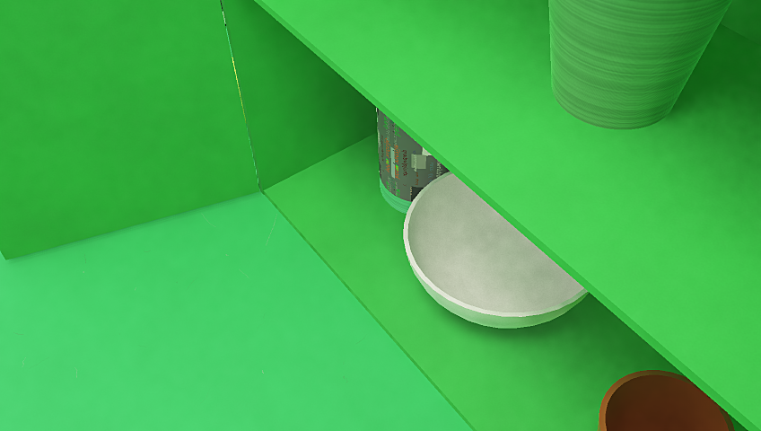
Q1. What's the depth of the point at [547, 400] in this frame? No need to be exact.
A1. 49 cm

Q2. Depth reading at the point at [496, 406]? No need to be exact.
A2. 49 cm

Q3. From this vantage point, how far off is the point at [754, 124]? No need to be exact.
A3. 36 cm

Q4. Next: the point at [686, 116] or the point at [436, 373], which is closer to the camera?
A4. The point at [686, 116]

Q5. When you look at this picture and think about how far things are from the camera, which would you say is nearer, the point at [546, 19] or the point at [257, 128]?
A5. The point at [546, 19]

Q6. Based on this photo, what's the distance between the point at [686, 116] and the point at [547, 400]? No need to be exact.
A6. 21 cm

